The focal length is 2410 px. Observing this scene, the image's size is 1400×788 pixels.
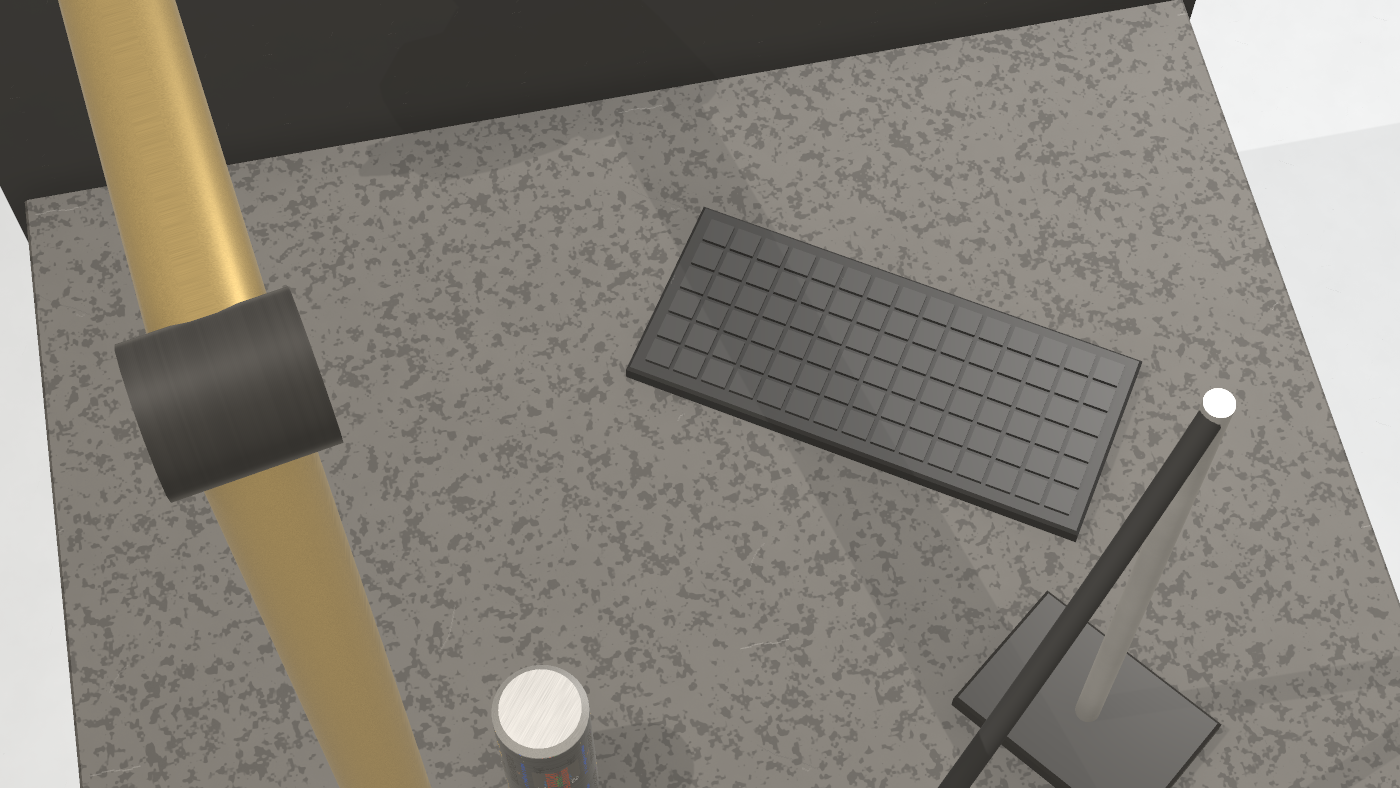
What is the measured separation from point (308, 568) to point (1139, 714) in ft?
2.331

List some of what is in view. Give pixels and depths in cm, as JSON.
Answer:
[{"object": "keyboard", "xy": [887, 372], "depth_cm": 152.1}]

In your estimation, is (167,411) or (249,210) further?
(249,210)

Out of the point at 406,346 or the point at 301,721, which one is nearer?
the point at 301,721

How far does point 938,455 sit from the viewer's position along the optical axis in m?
1.496

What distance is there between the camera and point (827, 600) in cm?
147.1

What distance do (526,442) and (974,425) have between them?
28.1 cm

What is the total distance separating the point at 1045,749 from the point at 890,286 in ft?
1.047

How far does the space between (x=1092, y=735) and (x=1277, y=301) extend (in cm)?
33.2

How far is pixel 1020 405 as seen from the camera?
1.511m

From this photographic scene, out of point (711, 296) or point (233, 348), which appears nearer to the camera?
point (233, 348)

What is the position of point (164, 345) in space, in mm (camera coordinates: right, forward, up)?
(-164, 740, 15)

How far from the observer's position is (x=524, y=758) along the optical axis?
4.250ft

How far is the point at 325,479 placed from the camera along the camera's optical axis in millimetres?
828

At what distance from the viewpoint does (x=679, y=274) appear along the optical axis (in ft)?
5.108

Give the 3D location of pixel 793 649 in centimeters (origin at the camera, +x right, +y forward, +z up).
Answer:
(5.6, 145.7, -15.4)

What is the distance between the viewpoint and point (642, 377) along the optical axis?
5.015 ft

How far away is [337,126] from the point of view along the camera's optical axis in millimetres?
1597
